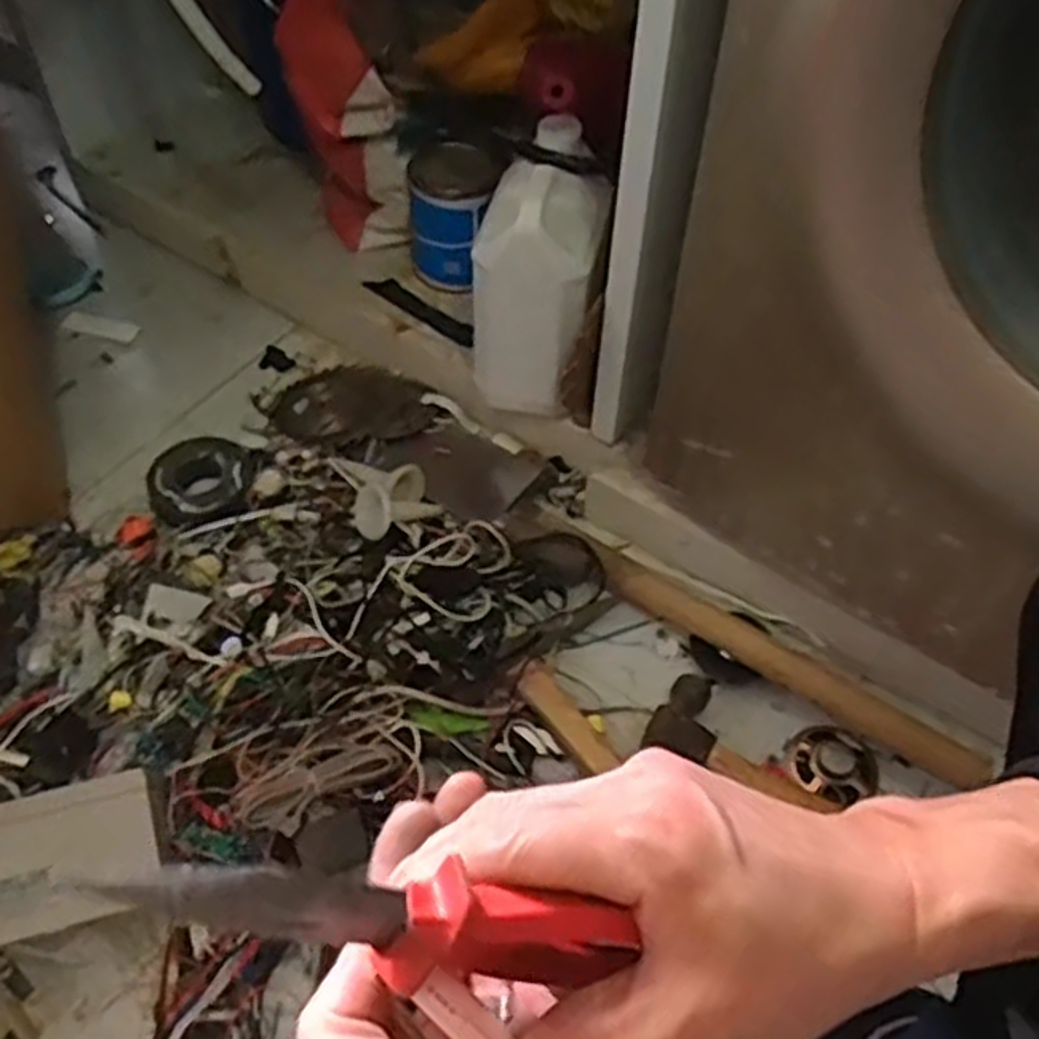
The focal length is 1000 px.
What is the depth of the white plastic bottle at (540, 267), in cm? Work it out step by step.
Edge pixels: (571, 115), (496, 409)
Physical size ≈ 26.8 cm
Apparent size = sqrt((571 - 496)^2 + (409 - 115)^2) = 303 px
Depth = focal length * physical size / apparent size = 1000 * 26.8 / 303 = 88.4 cm
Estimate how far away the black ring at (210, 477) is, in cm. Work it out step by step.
Edge pixels: (145, 482), (253, 482)
Physical size ≈ 10.4 cm
Apparent size = 253 - 145 = 108 px
Depth = focal length * physical size / apparent size = 1000 * 10.4 / 108 = 96.3 cm
